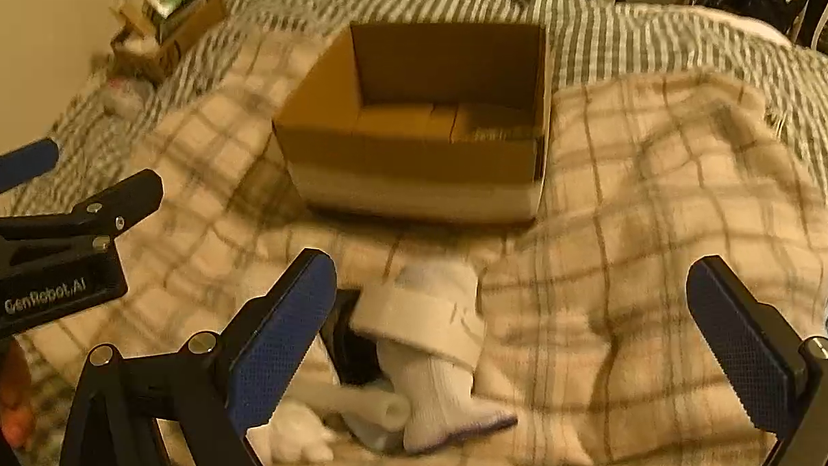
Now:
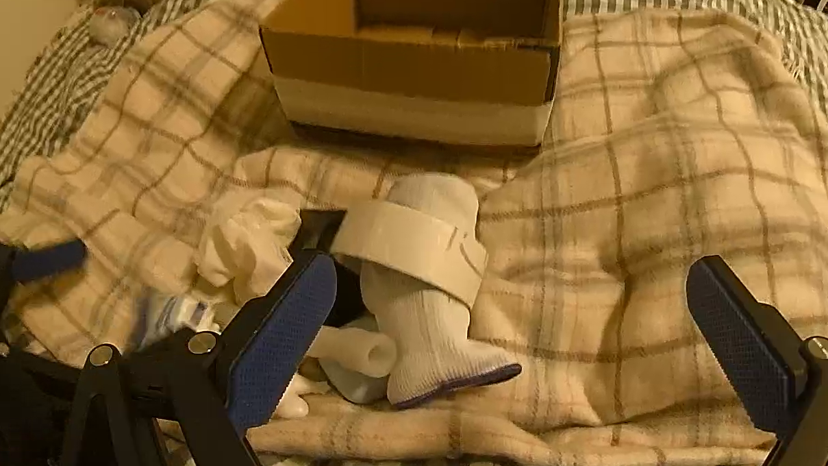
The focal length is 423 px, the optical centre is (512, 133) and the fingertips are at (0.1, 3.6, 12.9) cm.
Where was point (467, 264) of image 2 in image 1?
[468, 335]
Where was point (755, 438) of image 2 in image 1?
out of view
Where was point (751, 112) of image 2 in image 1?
[732, 173]
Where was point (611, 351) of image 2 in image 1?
[600, 403]
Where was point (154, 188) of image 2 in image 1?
[183, 265]
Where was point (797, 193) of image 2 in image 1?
[775, 249]
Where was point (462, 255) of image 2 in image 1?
[463, 327]
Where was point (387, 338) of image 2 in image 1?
[401, 397]
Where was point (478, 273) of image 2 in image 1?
[478, 342]
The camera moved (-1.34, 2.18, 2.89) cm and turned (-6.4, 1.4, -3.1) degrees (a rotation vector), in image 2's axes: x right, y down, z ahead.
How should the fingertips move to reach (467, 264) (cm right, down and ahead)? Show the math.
Same point in image 1: (468, 335)
Lens distortion: too large to triangulate
Depth ≈ 20.1 cm
Right of the camera ≈ -2.2 cm
Down from the camera ≈ 6.5 cm
From the fingertips = (right, down, depth) - fingertips = (-2.2, 6.5, 20.1) - (0.1, 3.6, 12.9) = (-2.3, 2.9, 7.2) cm
Would the fingertips close on that exact spot? no
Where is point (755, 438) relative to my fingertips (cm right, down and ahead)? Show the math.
Same point in image 1: out of view, so can't triangulate
Depth ≈ 14.7 cm
Right of the camera ≈ 12.5 cm
Down from the camera ≈ 15.7 cm
From the fingertips = (right, down, depth) - fingertips = (12.5, 15.7, 14.7) - (0.1, 3.6, 12.9) = (12.4, 12.1, 1.8) cm
Would the fingertips close on that exact spot? no
